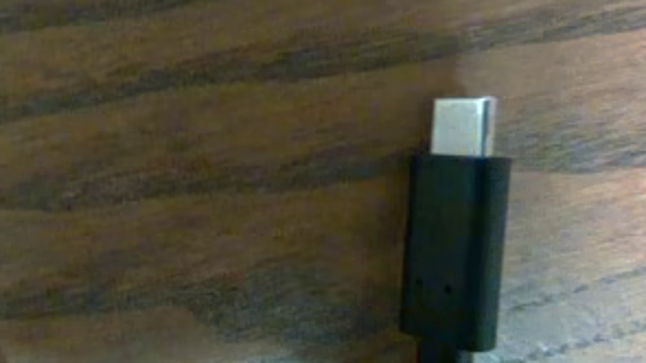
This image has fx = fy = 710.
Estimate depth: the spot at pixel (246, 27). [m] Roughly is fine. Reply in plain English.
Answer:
Looks like 0.09 m.
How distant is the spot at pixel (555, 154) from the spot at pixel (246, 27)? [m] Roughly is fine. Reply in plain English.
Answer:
Roughly 0.04 m.
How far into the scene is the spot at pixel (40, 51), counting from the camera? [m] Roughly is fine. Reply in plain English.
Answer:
Roughly 0.08 m.
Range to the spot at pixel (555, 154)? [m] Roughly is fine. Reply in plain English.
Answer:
Close to 0.10 m.
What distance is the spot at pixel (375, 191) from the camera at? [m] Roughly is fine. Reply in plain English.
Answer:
It's about 0.09 m away.
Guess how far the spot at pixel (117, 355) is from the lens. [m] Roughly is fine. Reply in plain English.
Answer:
Roughly 0.09 m from the viewpoint.
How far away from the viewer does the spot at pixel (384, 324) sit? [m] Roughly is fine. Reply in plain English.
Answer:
I'd estimate 0.10 m.
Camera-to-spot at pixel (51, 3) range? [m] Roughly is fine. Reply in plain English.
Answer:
0.08 m, roughly.
